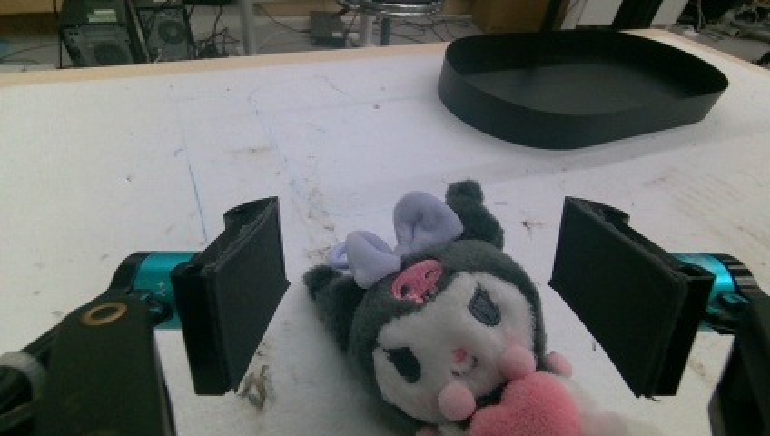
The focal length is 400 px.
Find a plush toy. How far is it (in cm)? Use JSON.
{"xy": [431, 317], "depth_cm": 12.3}
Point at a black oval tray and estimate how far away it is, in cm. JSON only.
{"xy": [565, 88], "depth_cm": 38.6}
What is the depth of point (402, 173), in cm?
25.8
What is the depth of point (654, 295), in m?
0.072
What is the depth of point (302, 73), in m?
0.350
